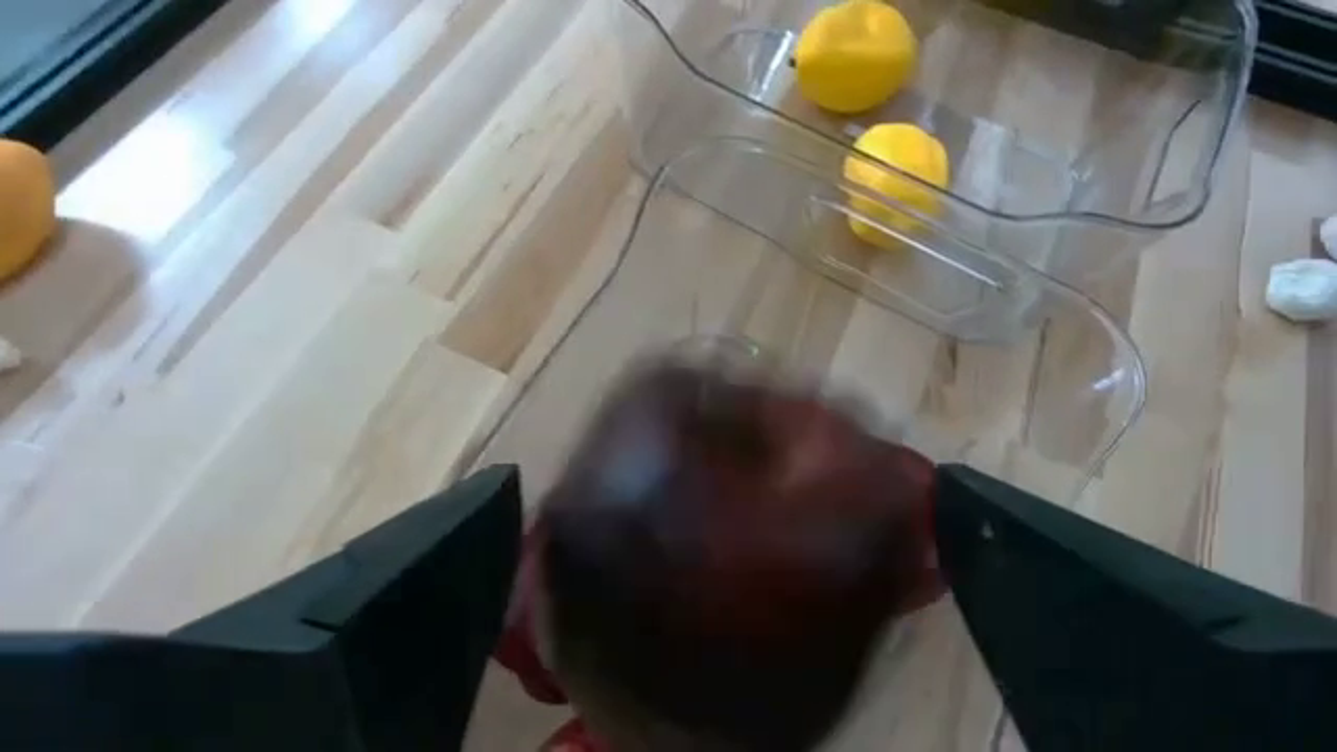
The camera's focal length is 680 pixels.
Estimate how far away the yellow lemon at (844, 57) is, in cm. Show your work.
Physical span ≈ 6.3 cm
Opposite edges: (794, 57), (913, 57)
Span in pixels = 913 - 794 = 119 px
Distance = focal length * physical span / span in pixels = 680 * 6.3 / 119 = 36.0 cm
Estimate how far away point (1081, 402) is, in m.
0.32
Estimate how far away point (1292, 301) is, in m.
0.35
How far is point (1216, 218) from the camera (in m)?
0.38
